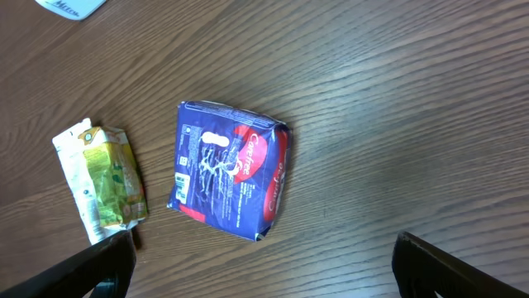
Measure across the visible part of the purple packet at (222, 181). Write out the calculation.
True span ≈ 12.6 cm
Edge pixels: (212, 225), (239, 110)
Span in pixels = sqrt((239 - 212)^2 + (225 - 110)^2) = 118 px
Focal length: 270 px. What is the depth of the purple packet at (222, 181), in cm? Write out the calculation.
Distance = focal length * true span / span in pixels = 270 * 12.6 / 118 = 28.8 cm
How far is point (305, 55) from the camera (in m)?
0.292
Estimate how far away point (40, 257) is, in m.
0.494
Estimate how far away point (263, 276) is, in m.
0.337
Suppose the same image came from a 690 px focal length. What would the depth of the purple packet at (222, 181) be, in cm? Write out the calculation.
Distance = focal length * true span / span in pixels = 690 * 12.6 / 118 = 73.7 cm
